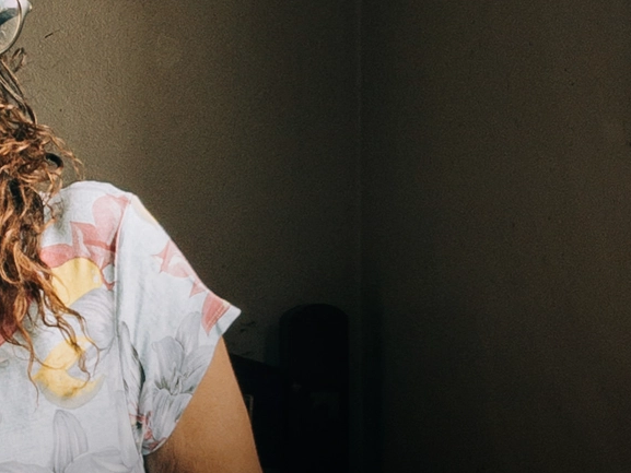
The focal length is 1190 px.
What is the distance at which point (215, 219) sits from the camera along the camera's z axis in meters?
2.18

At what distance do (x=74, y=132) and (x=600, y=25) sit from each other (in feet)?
2.89

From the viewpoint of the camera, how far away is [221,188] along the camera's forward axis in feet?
7.18

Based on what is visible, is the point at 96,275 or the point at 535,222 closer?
the point at 96,275

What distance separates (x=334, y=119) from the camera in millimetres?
2286

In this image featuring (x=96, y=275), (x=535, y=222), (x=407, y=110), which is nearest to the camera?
(x=96, y=275)

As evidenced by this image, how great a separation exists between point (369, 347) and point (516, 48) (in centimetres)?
63

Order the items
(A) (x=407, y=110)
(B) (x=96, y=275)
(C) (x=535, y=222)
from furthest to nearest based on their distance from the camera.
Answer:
(A) (x=407, y=110) > (C) (x=535, y=222) > (B) (x=96, y=275)

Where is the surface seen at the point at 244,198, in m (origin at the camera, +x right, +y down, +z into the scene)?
(-0.13, -0.07, 2.20)

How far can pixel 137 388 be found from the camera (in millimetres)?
976

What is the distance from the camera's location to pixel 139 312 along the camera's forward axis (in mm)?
993

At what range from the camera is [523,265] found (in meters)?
1.84

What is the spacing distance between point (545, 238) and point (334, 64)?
658 millimetres

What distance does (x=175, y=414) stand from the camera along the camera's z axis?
100 centimetres

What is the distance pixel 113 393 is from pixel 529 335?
98cm

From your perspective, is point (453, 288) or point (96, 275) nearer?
point (96, 275)

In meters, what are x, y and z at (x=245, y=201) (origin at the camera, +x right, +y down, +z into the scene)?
(-0.13, -0.06, 2.20)

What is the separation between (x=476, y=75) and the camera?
198cm

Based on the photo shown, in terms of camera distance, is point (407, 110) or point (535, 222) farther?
point (407, 110)

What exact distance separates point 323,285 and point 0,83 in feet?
4.07

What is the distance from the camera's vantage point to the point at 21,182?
101 centimetres

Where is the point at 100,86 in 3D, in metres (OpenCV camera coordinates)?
(-0.38, -0.27, 2.12)

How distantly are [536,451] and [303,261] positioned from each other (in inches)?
24.7
